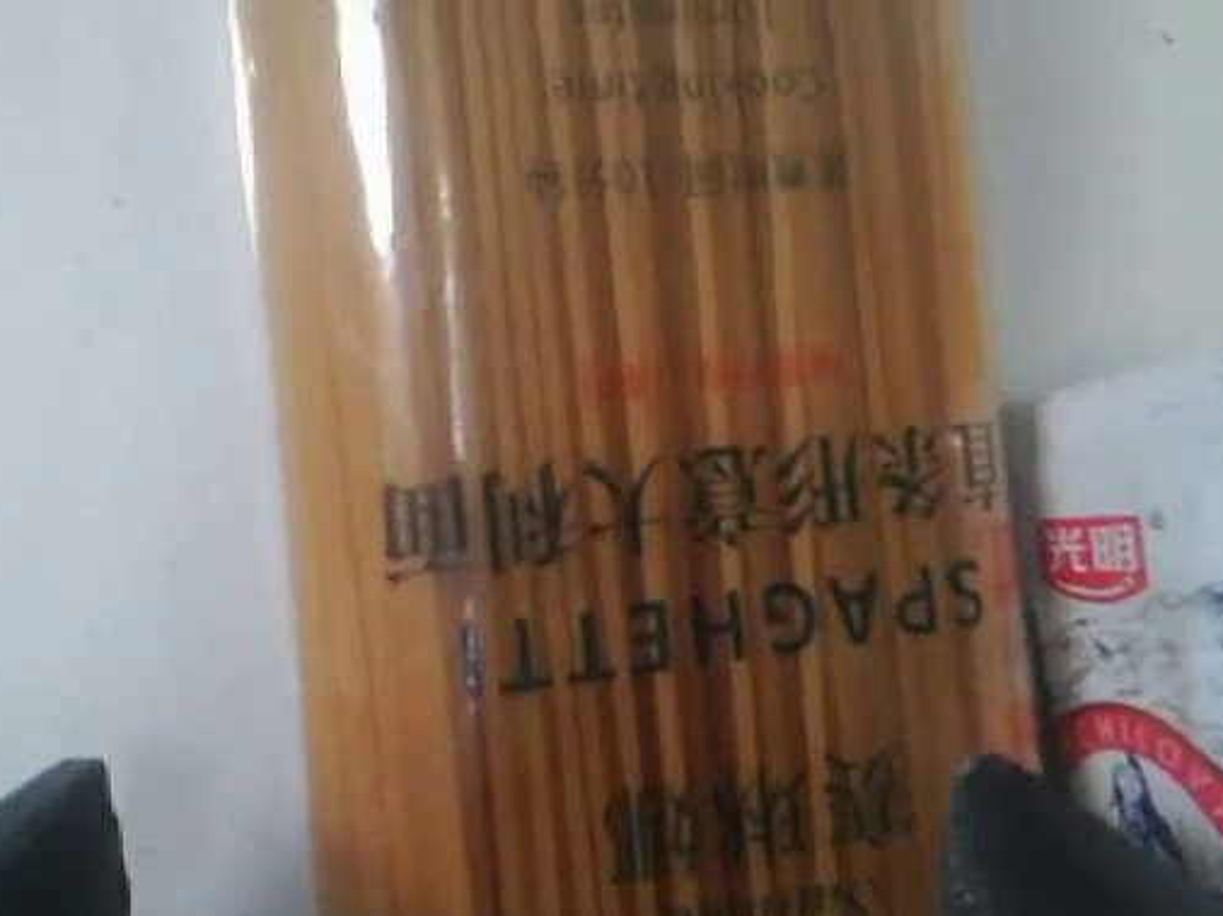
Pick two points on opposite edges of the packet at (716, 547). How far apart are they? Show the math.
Actual size ≈ 8.4 cm
Edge pixels: (295, 591), (1009, 518)
Apparent size = √((1009 − 295)² + (591 − 518)²) = 718 px
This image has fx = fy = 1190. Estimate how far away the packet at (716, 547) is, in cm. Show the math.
Distance from the camera = focal length × actual size ÷ apparent size = 1190 × 8.4 ÷ 718 = 13.9 cm
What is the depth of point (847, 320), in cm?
13.5
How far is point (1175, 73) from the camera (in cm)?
18.0
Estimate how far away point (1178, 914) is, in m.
0.086
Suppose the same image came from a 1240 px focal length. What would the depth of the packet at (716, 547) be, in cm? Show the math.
Distance from the camera = focal length × actual size ÷ apparent size = 1240 × 8.4 ÷ 718 = 14.5 cm
